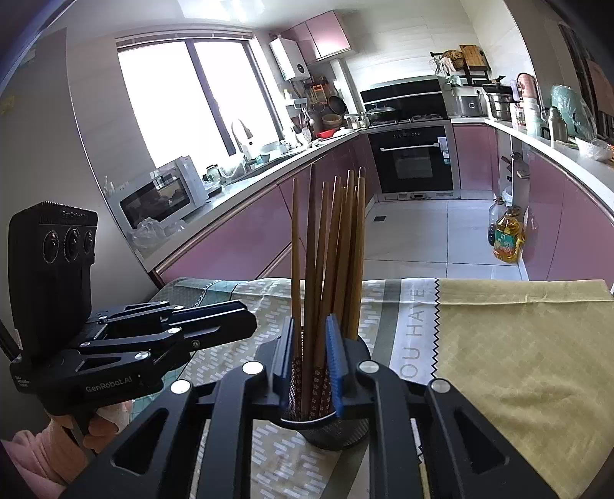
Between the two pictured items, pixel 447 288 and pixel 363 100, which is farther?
pixel 363 100

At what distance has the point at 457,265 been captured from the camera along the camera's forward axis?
1.265m

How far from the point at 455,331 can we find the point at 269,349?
0.228 m

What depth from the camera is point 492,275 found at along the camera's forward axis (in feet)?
3.555

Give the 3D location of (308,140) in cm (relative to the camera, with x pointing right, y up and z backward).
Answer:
(0.2, 122.5, -207.5)

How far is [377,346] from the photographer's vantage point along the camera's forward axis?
253mm

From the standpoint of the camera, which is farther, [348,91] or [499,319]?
[348,91]

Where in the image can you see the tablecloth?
[517, 345]

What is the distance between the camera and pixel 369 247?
1.746 meters

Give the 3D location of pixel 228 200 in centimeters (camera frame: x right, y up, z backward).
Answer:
(-32.1, 26.2, -88.0)

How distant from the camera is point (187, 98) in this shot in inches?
48.26

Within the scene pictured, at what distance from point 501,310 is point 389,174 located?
2.193m

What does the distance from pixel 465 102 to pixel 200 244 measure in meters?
2.349

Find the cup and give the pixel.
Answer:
[326,426]

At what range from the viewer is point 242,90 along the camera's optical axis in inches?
65.26

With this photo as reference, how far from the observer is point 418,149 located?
1.793 m

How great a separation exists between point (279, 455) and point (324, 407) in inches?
3.99

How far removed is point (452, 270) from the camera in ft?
4.097

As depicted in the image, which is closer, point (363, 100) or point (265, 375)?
point (265, 375)
